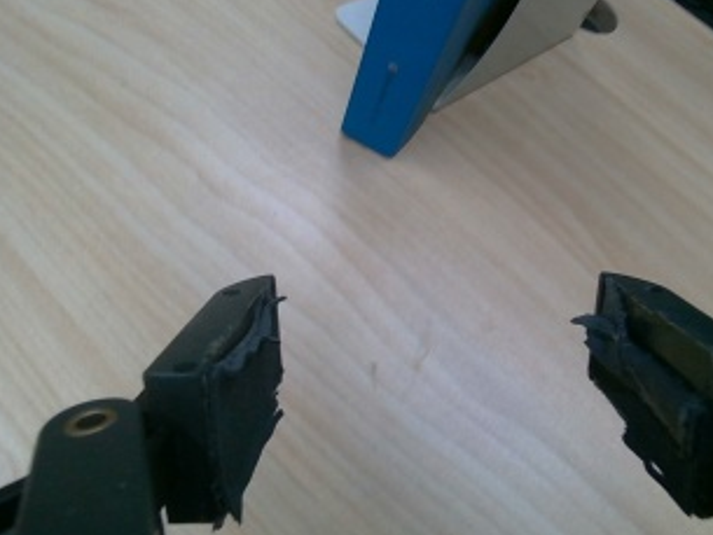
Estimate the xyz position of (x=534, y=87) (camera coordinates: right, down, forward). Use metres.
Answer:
(0.102, -0.104, 0.285)

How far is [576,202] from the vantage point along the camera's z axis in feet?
0.821

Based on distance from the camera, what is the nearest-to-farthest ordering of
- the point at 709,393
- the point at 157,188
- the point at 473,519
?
1. the point at 709,393
2. the point at 473,519
3. the point at 157,188

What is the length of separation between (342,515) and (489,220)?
14.0 cm

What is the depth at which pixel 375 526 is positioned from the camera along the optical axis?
0.169 m

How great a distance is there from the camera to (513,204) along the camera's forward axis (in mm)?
242

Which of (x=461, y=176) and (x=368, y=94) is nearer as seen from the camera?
(x=368, y=94)

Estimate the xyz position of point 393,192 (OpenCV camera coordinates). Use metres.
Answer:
(0.017, -0.034, 0.231)

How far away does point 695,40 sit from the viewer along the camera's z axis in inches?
13.66

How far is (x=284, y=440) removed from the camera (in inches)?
6.91

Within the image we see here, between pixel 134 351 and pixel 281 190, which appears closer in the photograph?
pixel 134 351

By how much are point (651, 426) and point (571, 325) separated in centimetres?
14.9

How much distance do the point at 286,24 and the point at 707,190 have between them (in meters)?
0.250

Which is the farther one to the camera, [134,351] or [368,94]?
[368,94]

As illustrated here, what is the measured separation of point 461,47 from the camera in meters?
0.215

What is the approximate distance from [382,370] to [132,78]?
6.68 inches

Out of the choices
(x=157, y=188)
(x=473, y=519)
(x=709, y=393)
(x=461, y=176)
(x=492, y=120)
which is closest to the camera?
(x=709, y=393)

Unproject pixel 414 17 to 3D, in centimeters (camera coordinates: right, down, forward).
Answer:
(2.2, -9.2, 18.5)

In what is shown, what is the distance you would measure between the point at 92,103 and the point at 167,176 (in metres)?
0.048

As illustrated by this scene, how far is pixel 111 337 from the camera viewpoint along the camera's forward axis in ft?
0.593

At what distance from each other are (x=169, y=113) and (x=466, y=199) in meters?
0.138

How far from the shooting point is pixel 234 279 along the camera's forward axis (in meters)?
0.198

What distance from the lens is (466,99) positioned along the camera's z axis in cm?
26.9
